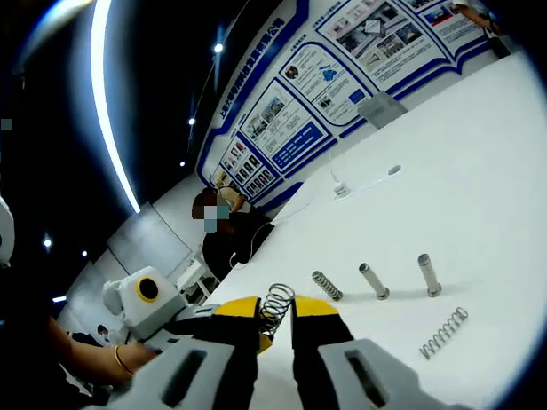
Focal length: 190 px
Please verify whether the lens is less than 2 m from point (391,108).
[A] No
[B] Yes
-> [B]
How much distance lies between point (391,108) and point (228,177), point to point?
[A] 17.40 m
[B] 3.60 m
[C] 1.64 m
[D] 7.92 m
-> [B]
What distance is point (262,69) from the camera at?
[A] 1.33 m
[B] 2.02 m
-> [B]
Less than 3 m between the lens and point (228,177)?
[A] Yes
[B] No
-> [B]
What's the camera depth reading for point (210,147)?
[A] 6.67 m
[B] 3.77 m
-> [B]
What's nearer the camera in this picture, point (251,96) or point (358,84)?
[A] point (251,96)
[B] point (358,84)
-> [B]
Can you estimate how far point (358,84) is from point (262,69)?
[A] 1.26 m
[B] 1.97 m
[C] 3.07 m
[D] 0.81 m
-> [A]
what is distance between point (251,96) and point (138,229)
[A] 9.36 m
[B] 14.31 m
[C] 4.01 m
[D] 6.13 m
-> [C]
